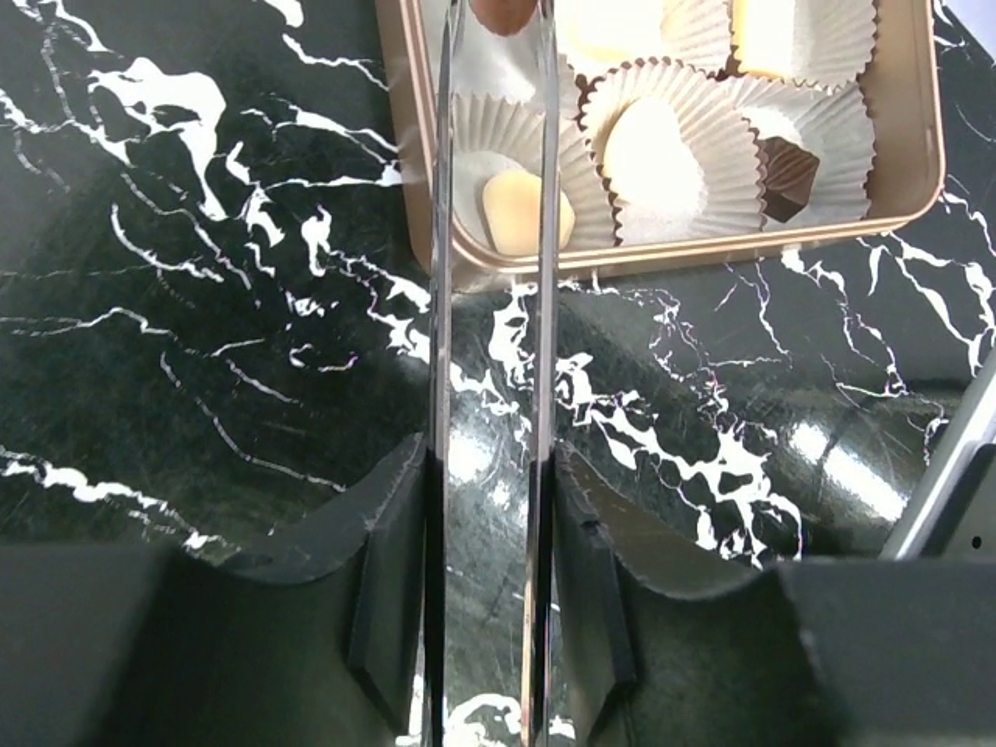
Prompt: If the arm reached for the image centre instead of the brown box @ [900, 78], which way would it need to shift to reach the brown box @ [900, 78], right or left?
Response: Right

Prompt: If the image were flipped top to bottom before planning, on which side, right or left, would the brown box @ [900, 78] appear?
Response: Right

